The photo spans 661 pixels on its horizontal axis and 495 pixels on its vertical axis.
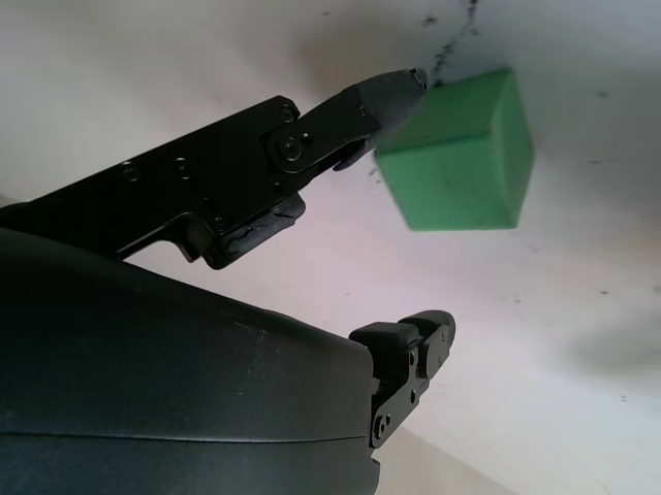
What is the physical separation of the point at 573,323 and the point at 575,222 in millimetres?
92

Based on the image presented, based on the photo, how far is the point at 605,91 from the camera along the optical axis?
15.2 centimetres

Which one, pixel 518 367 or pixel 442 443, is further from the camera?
pixel 442 443

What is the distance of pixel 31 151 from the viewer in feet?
1.485

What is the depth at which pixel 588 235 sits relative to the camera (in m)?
0.205

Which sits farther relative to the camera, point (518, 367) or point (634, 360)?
point (518, 367)

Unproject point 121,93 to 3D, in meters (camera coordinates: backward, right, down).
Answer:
(-0.295, -0.160, -0.114)

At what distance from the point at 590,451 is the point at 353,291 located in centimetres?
28.5

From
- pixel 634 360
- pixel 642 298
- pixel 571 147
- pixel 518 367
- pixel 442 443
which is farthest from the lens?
pixel 442 443

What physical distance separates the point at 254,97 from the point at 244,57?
2.4 cm

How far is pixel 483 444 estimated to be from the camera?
0.523m

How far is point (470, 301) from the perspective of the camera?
0.295 m

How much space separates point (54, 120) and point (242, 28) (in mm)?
272

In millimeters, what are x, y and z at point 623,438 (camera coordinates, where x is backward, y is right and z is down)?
(-347, 245, 164)

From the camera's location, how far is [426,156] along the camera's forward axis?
6.01 inches

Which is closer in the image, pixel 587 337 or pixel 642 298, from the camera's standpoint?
pixel 642 298

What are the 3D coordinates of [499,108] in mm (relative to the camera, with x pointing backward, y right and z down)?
(-144, 57, -50)

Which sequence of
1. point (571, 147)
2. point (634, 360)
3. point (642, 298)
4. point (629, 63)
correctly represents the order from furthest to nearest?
point (634, 360) > point (642, 298) > point (571, 147) > point (629, 63)

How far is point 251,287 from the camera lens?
0.463 meters

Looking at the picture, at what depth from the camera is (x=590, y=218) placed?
197mm

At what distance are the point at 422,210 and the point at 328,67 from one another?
3.42 inches

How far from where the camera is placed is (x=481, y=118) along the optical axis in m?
0.142

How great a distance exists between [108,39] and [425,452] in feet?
2.178
